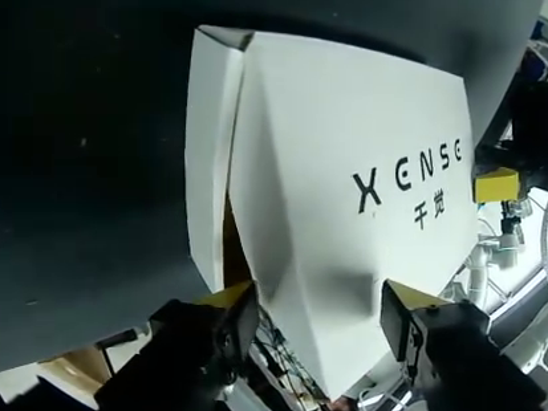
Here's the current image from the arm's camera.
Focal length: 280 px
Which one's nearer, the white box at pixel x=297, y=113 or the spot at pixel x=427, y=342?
the spot at pixel x=427, y=342

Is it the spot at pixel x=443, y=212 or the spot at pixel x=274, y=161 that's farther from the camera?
the spot at pixel x=443, y=212

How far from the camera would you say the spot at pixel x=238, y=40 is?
77 mm

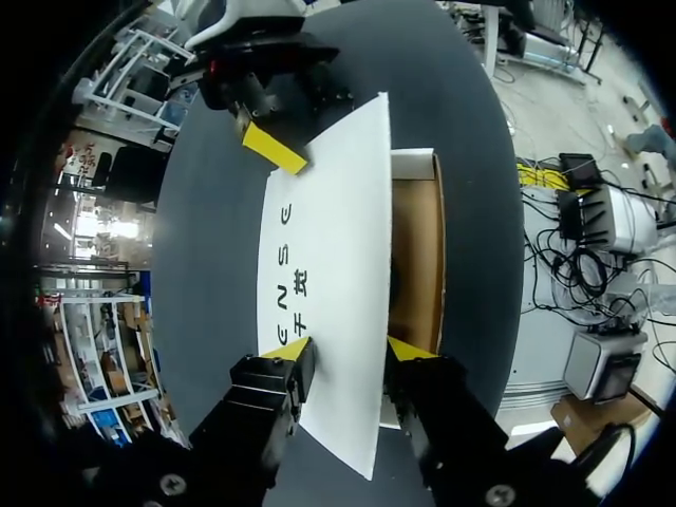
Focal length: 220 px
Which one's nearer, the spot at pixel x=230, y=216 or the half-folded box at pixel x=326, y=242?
the half-folded box at pixel x=326, y=242

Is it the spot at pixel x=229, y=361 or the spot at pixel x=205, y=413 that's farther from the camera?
the spot at pixel x=205, y=413

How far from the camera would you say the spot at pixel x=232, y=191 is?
271 mm

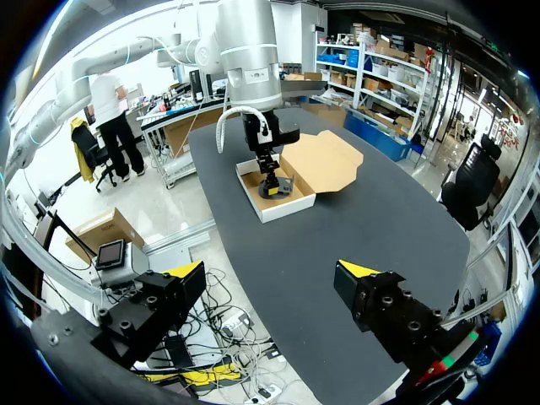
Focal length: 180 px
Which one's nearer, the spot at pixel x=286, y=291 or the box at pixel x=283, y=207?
the spot at pixel x=286, y=291

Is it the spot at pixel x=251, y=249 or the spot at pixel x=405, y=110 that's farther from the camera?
the spot at pixel x=405, y=110

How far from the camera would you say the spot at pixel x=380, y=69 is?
1738 mm

